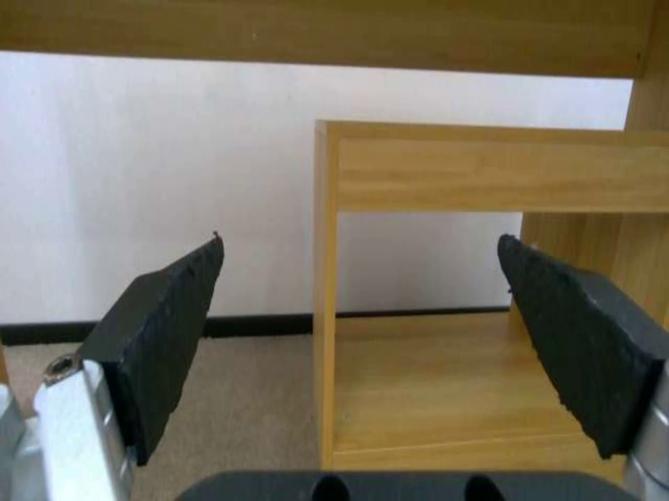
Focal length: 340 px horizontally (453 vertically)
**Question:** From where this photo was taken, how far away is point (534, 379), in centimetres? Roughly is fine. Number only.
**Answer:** 66

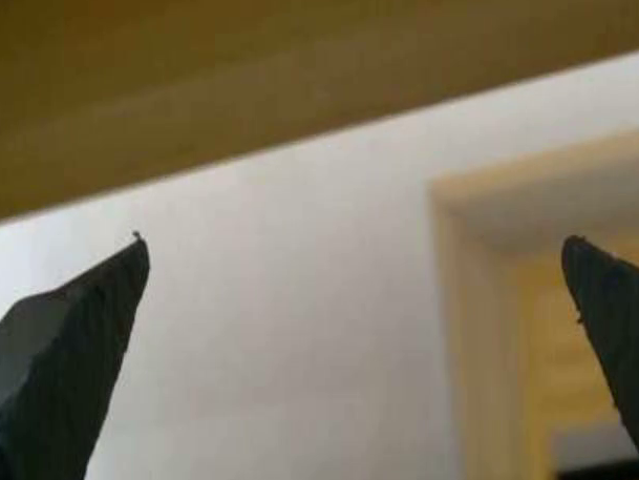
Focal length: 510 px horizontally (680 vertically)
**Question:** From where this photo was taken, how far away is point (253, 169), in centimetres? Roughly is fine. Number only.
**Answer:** 77

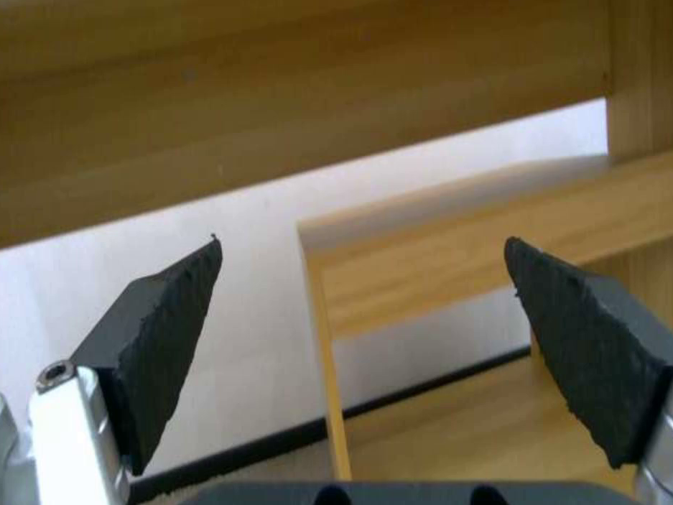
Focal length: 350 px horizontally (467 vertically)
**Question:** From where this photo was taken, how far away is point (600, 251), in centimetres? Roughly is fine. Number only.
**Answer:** 45

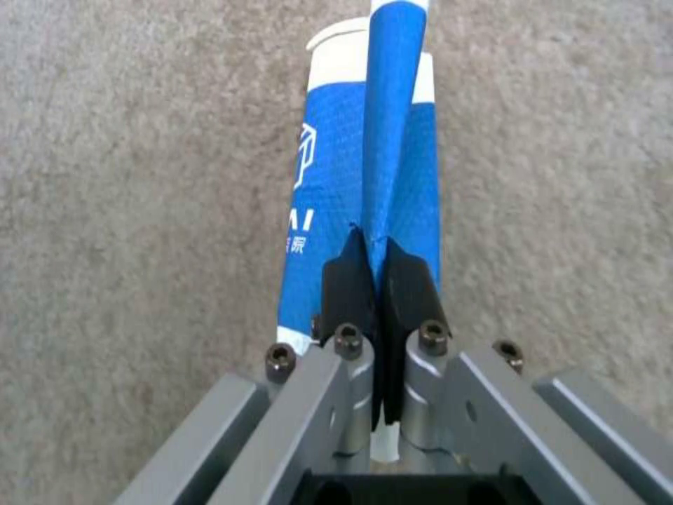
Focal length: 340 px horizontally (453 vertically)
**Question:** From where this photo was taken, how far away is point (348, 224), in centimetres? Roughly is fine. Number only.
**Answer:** 15

